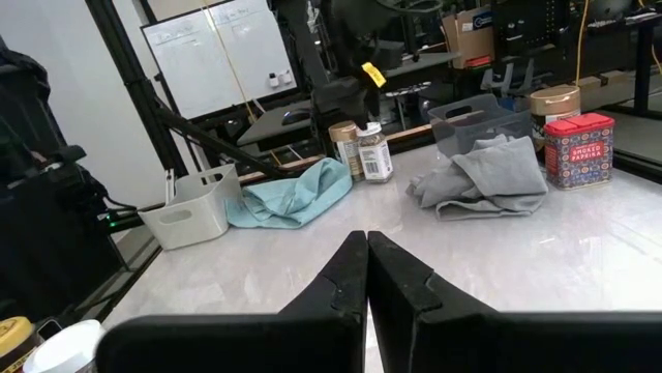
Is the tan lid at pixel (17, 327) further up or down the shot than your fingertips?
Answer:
down
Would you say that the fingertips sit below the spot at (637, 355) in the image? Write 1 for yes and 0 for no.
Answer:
0
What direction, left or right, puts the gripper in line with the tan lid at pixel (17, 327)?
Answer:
left
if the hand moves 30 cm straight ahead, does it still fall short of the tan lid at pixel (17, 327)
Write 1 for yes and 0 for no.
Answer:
0
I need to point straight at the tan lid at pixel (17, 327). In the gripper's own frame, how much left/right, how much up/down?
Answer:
26.2 cm left, 13.9 cm down
